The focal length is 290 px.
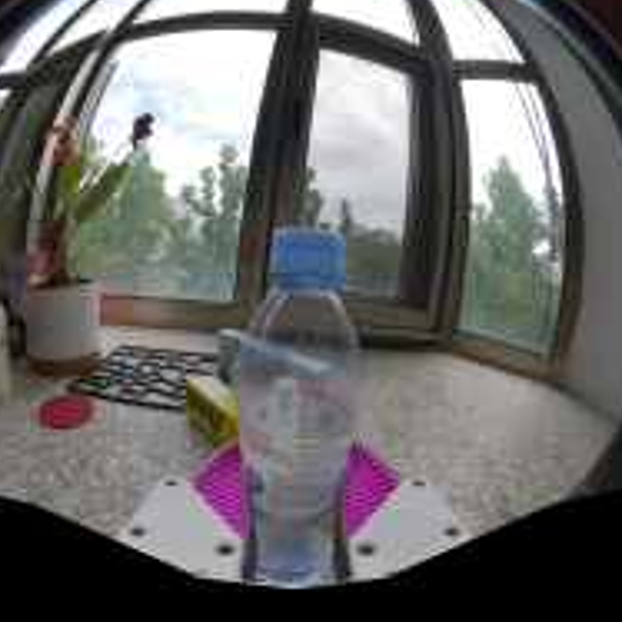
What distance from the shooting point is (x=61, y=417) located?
0.787ft

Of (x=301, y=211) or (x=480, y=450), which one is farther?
(x=301, y=211)

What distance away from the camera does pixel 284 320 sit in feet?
0.316

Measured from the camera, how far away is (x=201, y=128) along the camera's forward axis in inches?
27.11

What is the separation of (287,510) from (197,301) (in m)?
0.754

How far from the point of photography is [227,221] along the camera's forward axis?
0.768m

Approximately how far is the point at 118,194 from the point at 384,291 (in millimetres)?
875

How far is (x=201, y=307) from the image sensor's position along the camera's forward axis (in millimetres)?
766

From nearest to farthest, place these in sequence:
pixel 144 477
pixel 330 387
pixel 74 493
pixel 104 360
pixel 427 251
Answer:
pixel 330 387 < pixel 74 493 < pixel 144 477 < pixel 104 360 < pixel 427 251

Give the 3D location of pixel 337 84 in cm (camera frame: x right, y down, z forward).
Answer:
(9.9, -73.0, 71.7)

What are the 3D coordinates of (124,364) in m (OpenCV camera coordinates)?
(-0.338, 0.094, 0.445)

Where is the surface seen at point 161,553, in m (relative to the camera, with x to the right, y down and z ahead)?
(-0.040, 0.066, 0.049)

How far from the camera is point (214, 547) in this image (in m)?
0.058

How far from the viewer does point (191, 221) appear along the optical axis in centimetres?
74.2

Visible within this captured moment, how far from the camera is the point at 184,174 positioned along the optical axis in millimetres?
708

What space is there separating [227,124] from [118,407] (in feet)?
2.593

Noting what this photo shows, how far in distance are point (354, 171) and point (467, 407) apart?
0.700m

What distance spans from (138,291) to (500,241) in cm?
114.4

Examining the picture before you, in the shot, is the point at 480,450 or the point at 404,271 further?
the point at 404,271

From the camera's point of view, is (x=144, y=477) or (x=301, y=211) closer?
(x=144, y=477)

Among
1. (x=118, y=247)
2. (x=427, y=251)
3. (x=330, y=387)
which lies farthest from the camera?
(x=427, y=251)

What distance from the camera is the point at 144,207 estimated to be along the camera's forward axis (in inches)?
27.46

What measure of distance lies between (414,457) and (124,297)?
0.799 meters
